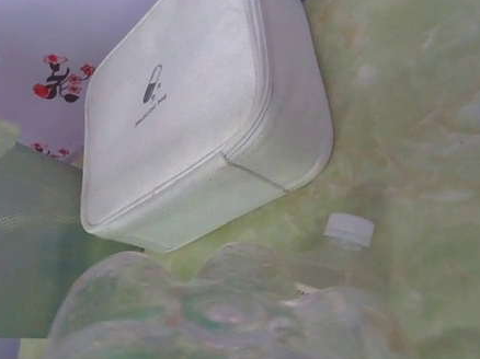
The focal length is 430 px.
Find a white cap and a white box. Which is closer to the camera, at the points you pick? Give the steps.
White cap: pixel (352, 228), depth ≈ 27.6 cm
White box: pixel (208, 117), depth ≈ 33.1 cm
Comparison: 27.6 < 33.1
Closer: white cap
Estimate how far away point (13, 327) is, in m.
0.469
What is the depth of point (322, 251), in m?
0.334
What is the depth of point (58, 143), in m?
0.759
